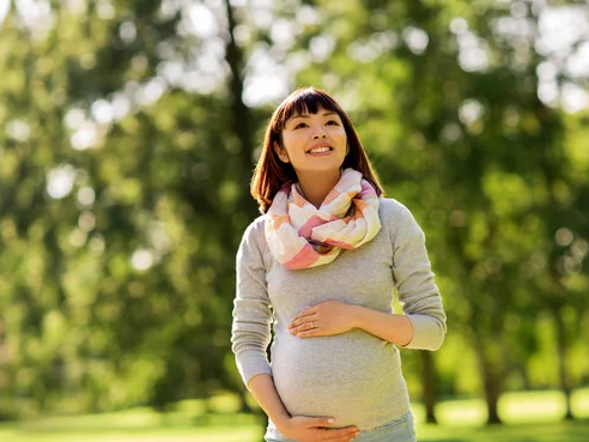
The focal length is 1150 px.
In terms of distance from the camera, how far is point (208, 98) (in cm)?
1970

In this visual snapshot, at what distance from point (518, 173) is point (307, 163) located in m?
18.1

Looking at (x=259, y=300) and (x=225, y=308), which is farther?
(x=225, y=308)

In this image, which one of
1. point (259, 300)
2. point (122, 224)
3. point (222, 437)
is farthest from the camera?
point (222, 437)

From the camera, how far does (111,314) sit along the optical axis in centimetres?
1975

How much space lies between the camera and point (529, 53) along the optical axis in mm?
22288

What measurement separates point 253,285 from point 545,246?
19399 mm

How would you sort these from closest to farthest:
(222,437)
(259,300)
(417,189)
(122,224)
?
(259,300) < (122,224) < (417,189) < (222,437)

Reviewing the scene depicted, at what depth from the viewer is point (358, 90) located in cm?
2191

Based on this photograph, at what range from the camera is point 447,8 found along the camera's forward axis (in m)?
21.7

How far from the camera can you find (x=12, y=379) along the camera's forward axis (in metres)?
39.6

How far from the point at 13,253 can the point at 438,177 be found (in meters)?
7.85

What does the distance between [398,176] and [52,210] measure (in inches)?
244

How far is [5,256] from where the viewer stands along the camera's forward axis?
18418 mm

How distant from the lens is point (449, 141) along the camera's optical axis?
21.4 meters

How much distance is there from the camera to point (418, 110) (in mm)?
21762

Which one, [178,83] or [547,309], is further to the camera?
[547,309]

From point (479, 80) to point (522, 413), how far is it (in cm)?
1318

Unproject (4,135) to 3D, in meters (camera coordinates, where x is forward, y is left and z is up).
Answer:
(18.78, 4.73, 1.39)

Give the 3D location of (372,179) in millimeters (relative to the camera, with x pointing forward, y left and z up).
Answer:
(3474, -236, 126)

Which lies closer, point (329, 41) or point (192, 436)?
point (329, 41)

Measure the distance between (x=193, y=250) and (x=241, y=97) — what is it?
2749 mm

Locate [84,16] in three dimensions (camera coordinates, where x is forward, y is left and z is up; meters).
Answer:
(19.13, 3.49, 3.40)
